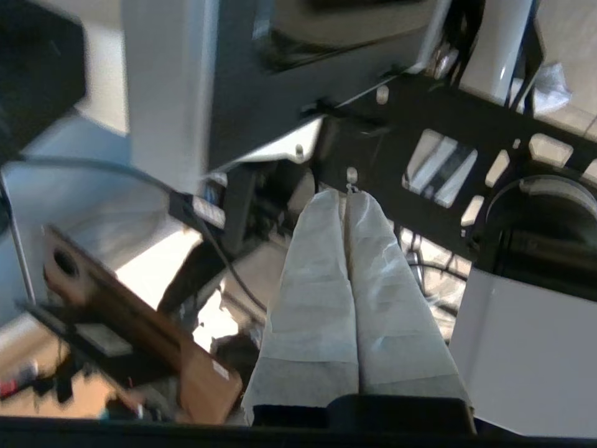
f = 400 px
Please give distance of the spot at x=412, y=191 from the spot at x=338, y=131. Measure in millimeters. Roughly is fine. 98 millimetres.
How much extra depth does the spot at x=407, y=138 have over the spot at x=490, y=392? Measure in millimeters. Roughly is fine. 190 millimetres.
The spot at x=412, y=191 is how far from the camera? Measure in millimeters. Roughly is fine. 404 millimetres.
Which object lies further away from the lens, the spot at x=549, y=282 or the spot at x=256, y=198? The spot at x=256, y=198.
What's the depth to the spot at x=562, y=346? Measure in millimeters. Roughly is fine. 204 millimetres.
